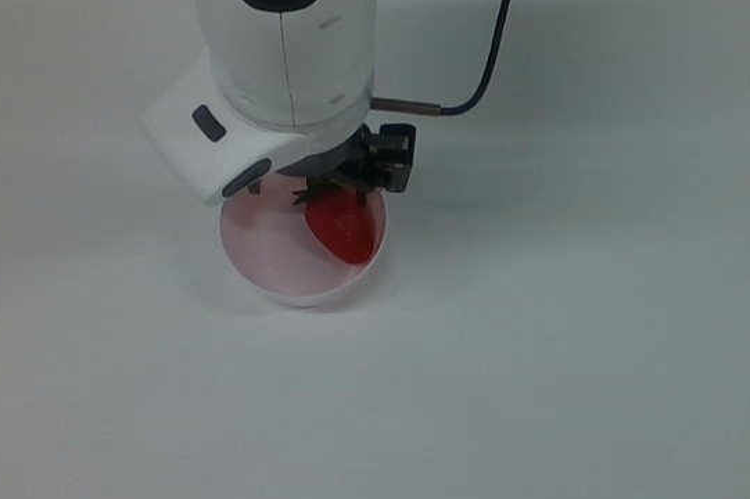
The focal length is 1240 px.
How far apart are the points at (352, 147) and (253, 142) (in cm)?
10.0
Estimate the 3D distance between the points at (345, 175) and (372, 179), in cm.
3.5
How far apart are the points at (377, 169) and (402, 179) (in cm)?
2.8
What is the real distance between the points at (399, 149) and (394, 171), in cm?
2.0
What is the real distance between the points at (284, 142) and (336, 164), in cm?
8.9
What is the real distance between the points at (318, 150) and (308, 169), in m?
0.048
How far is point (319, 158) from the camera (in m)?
0.719
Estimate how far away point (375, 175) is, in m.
0.824
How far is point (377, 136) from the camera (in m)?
0.776
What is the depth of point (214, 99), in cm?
66.0
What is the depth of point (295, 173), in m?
0.738
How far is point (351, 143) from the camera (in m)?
0.737
